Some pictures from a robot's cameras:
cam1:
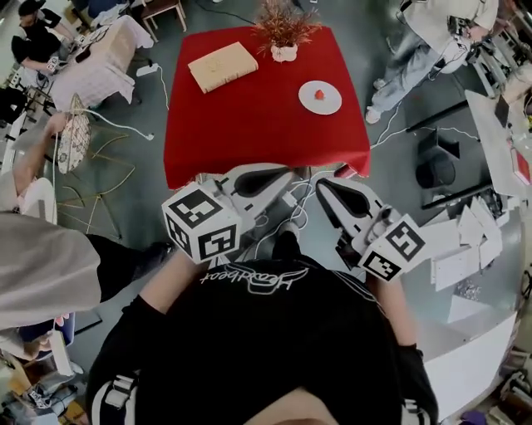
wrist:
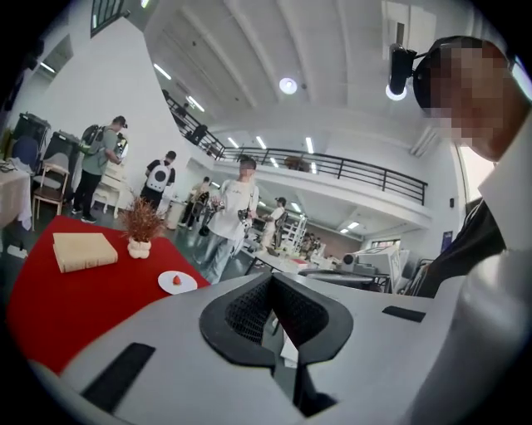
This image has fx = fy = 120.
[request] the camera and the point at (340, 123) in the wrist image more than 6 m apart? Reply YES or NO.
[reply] NO.
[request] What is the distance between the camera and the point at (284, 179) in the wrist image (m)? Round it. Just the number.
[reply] 3.6
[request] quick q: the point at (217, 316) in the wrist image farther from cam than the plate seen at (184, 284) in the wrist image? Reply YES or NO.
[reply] NO.
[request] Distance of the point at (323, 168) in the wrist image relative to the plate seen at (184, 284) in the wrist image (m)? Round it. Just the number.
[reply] 3.9
